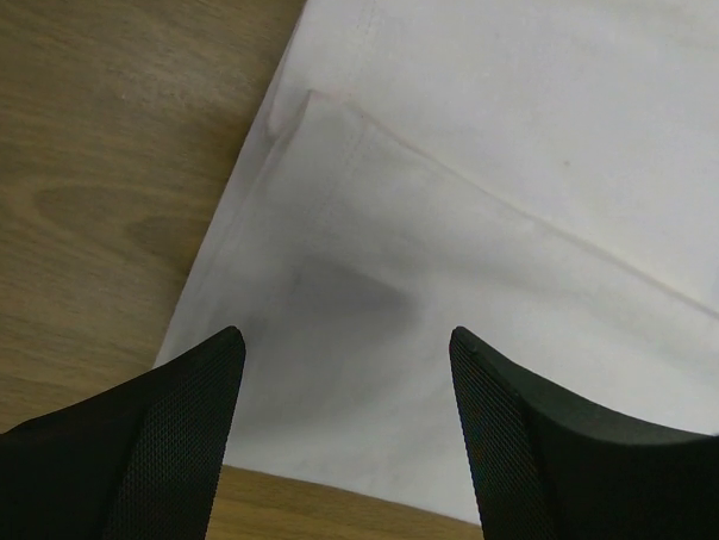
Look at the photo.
> how far away is the spot at (219, 147) from the camera in this shot
Give it in inches.
5.6
> I need to know which is nearer the camera, the spot at (394, 286) or the spot at (695, 424).
spot at (394, 286)
> Estimate how far from the lens the spot at (154, 191) is. Give it in inches.
5.6
